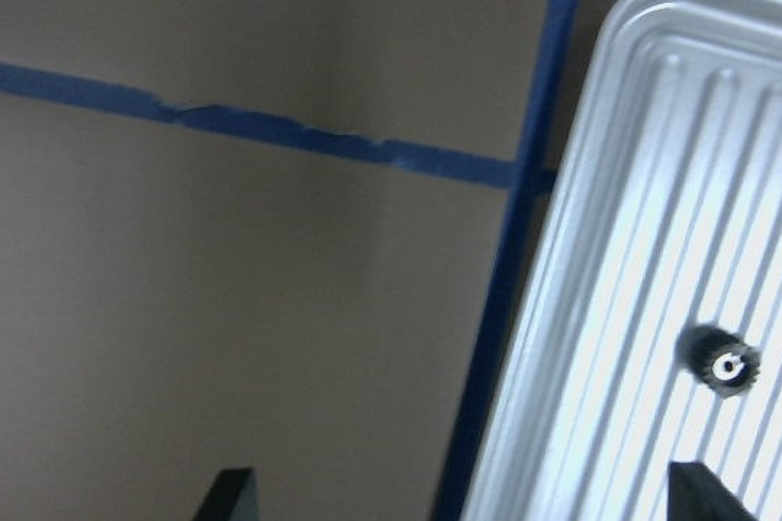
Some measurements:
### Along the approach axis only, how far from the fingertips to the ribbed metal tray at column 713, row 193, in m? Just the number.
0.089

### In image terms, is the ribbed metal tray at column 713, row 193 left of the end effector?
no

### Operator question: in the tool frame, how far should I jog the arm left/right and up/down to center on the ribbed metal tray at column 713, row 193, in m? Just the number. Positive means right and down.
0.097, -0.064

